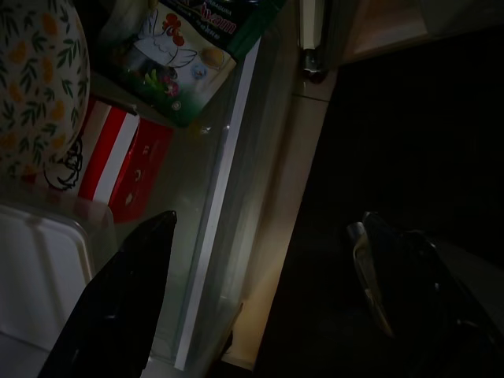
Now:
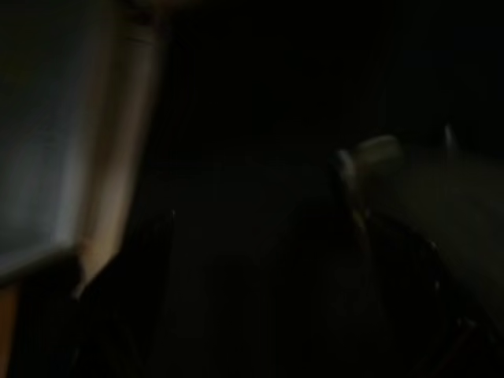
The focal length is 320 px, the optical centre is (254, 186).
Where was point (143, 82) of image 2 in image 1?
[294, 155]
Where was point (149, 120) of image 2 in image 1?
[302, 194]
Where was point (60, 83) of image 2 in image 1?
[244, 170]
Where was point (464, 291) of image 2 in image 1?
on the gripper
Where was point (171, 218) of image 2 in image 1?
on the gripper
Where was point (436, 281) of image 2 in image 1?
on the gripper
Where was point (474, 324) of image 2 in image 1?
on the gripper
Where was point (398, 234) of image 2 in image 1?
on the gripper
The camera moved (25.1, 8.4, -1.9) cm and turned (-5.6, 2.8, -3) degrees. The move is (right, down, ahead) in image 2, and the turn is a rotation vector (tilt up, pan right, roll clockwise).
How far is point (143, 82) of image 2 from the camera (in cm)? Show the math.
Match in image 1: (294, 155)
Lens distortion: small
Corrected for the turn = (294, 155) rotated by (5.6, -2.8, 3) degrees = (281, 125)
Shift in x = 281 - 143 = 138 px
Pixels from centre = 281 - 254 = 27 px
Depth = (focal length · move right - pixels from centre · move ahead) / shift = (320 · 25.1 - 27 · (-1.9)) / 138 = (8032 - (-51.3)) / 138 = 8083.3 / 138 = 58.6 cm
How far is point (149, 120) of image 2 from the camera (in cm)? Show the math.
Match in image 1: (302, 194)
Lens distortion: small
Corrected for the turn = (302, 194) rotated by (5.6, -2.8, 3) degrees = (287, 165)
Shift in x = 287 - 149 = 138 px
Pixels from centre = 287 - 254 = 33 px
Depth = (focal length · move right - pixels from centre · move ahead) / shift = (320 · 25.1 - 33 · (-1.9)) / 138 = (8032 - (-62.7)) / 138 = 8094.7 / 138 = 58.7 cm
